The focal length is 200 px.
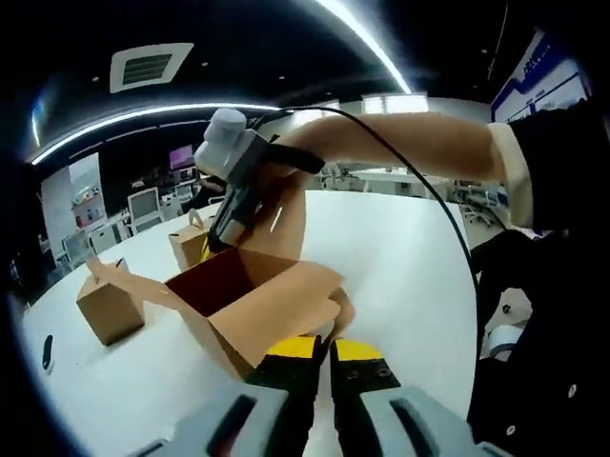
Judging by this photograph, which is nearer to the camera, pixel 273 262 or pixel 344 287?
pixel 273 262

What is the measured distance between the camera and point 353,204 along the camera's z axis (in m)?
0.696

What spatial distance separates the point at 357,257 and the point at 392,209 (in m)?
0.339

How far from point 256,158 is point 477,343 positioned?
30.5 cm

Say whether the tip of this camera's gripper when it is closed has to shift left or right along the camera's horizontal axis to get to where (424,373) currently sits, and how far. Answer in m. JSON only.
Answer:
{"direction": "right", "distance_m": 0.096}

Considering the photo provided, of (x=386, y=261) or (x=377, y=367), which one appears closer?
(x=377, y=367)

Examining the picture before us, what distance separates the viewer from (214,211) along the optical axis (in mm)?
814

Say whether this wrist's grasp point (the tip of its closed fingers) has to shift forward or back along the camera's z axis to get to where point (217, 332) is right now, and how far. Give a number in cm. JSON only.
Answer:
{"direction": "back", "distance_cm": 2.0}

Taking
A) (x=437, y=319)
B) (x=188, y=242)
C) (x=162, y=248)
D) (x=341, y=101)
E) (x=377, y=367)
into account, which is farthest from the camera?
(x=341, y=101)

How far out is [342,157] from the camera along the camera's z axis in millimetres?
224

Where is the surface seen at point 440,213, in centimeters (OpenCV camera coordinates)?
(38.5, -9.7, 55.6)

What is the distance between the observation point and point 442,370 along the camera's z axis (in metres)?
0.131

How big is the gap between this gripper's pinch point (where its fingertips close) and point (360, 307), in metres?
0.121

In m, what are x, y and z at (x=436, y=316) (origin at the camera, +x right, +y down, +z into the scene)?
(0.136, 0.085, 0.197)

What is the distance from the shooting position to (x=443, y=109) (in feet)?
9.546

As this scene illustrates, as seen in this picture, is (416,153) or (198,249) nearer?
(416,153)

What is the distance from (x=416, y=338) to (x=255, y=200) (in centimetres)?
22.2

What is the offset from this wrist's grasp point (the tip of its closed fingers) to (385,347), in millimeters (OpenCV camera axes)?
(66, 51, 46)

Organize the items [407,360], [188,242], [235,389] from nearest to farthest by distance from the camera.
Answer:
[235,389] → [407,360] → [188,242]

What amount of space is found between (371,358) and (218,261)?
18.3 cm

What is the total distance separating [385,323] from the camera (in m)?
0.201

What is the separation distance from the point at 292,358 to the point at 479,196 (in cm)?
374.9

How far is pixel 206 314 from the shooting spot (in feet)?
0.611

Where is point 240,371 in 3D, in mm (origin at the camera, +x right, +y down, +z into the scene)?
(-62, 101, 127)

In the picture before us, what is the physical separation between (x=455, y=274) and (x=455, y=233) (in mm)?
194

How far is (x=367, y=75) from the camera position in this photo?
8.922 feet

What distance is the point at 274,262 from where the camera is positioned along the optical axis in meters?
0.191
